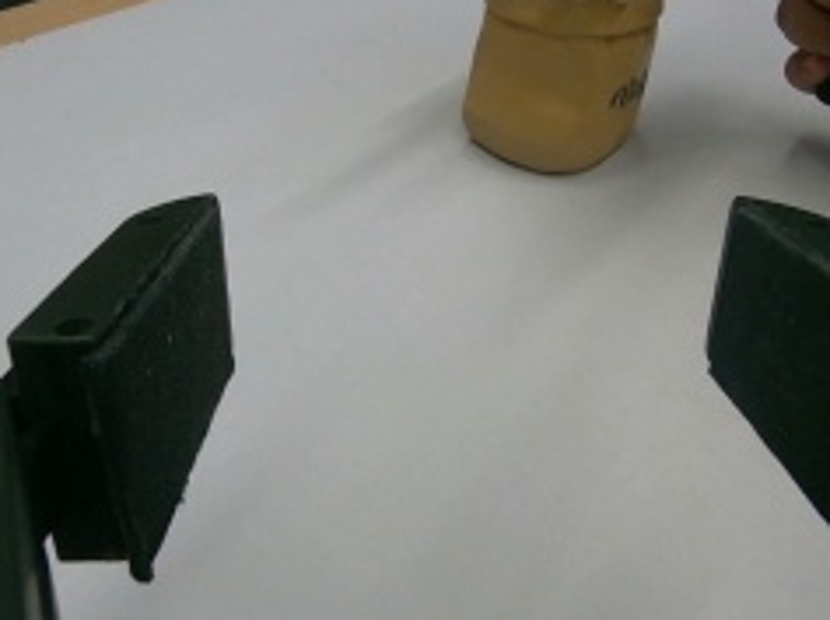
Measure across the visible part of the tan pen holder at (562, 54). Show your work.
Actual span ≈ 6.8 cm
Edge pixels: (481, 37), (646, 69)
Span in the image = √((646 − 481)² + (69 − 37)²) = 168 px
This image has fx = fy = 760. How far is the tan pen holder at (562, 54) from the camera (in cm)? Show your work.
Distance = focal length × actual span / span in the image = 760 × 6.8 / 168 = 30.8 cm
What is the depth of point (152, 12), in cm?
44.2
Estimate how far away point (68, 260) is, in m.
0.27
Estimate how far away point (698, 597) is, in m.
0.18
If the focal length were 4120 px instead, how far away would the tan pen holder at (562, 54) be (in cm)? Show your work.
Distance = focal length × actual span / span in the image = 4120 × 6.8 / 168 = 166.8 cm
